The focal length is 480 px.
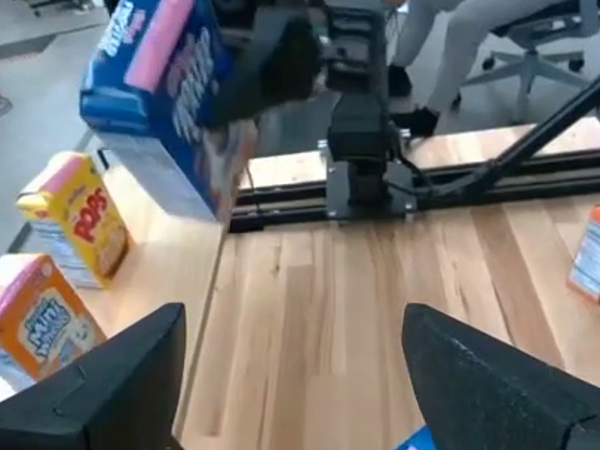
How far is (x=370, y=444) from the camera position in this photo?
474mm

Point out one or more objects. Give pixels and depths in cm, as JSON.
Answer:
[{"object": "blue box", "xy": [155, 82], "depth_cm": 19.9}]

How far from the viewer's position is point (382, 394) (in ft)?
1.68

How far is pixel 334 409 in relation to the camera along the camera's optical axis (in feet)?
1.67

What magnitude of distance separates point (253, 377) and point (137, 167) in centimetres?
37.6

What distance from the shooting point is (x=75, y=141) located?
291.7 cm

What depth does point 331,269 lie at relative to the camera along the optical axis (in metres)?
0.66

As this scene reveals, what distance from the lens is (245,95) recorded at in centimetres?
26.3

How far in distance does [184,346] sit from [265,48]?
0.674 ft

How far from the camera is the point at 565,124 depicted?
0.62 m

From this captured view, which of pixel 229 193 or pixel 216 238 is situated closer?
pixel 229 193

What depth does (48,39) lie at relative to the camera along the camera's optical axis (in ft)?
14.85

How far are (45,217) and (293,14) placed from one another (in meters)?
0.29

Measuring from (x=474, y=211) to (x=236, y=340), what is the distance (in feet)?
1.23

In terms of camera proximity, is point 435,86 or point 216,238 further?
point 435,86

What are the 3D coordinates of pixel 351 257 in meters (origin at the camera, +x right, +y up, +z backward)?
(0.068, -0.045, -0.668)

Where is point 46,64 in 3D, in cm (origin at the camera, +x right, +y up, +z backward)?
(-224.1, 142.0, -409.9)

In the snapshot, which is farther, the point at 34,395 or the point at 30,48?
the point at 30,48
